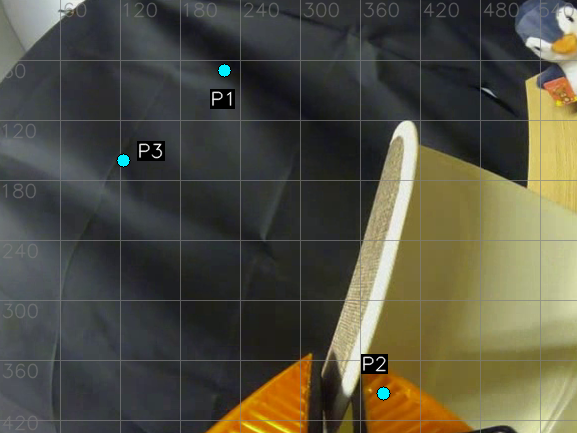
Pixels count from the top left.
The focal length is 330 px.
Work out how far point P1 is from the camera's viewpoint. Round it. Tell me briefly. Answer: The range from the camera to point P1 is 72cm.
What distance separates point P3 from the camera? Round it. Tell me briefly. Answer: Point P3 appears at a camera distance of 68cm.
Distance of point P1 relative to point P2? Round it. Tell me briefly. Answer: A straight line from point P2 to point P1 would be 81cm long.
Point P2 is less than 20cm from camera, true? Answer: Yes.
